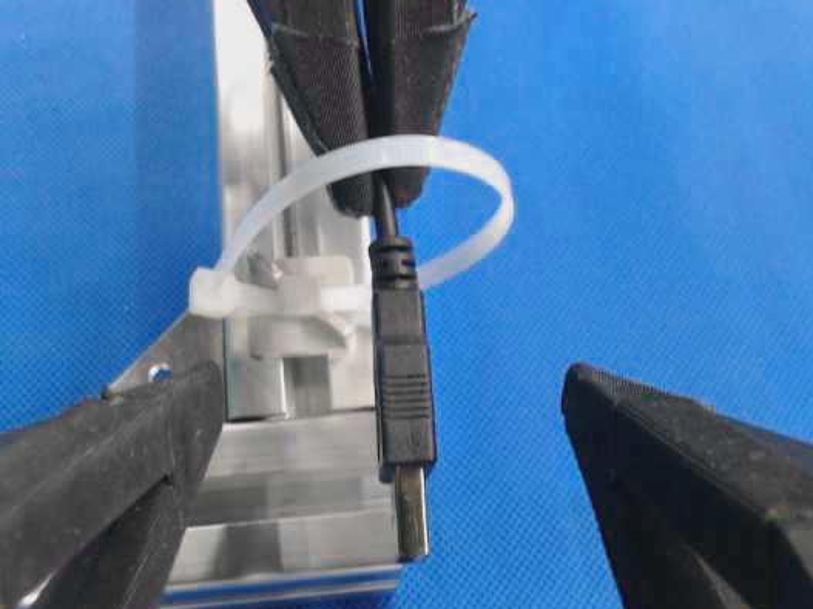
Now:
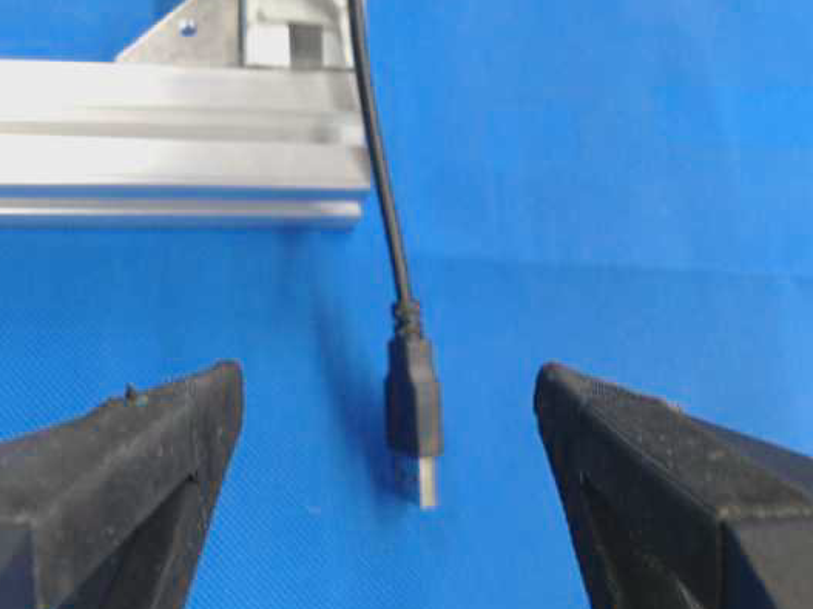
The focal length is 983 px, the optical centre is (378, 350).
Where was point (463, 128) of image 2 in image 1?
[527, 441]
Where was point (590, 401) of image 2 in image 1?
on the gripper
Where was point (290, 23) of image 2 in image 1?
[287, 357]
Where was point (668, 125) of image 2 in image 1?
[792, 404]
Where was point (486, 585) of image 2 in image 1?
out of view
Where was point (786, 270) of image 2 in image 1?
out of view
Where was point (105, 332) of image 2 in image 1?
out of view
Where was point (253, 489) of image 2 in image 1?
out of view
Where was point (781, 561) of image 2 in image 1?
on the gripper
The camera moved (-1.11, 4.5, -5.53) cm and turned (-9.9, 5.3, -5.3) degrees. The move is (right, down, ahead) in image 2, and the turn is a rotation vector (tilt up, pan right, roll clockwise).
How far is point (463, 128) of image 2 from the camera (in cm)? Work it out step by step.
In image 1: (527, 441)
Lens distortion: small
With the camera's turn undone = (527, 441) rotated by (9.9, -5.3, 5.3) degrees = (434, 280)
Disparity in y = 280 - 128 = 152 px
Pixels from centre = 280 - 350 = -70 px
Depth = (focal length * move down - pixels from centre * move ahead) / disparity = (983 * 4.5 - (-70) * (-5.53)) / 152 = (4423.5 - 387.1) / 152 = 4036.4 / 152 = 26.6 cm
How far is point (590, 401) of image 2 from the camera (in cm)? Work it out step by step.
In image 1: it moves with the camera, so can't triangulate
Depth ≈ 12.2 cm
